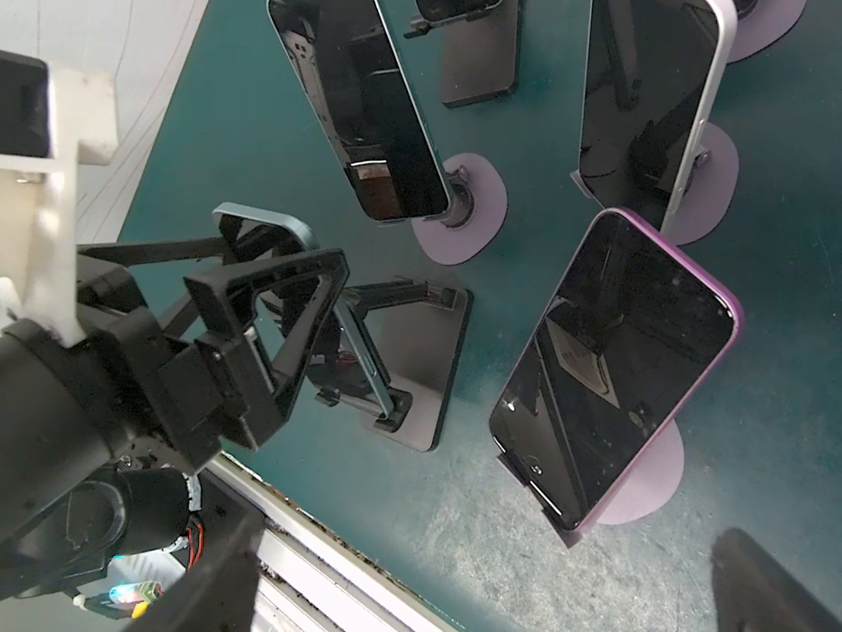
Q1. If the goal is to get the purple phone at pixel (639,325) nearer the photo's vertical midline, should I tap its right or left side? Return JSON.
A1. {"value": "right"}

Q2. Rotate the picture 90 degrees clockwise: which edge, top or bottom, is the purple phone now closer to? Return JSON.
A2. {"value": "bottom"}

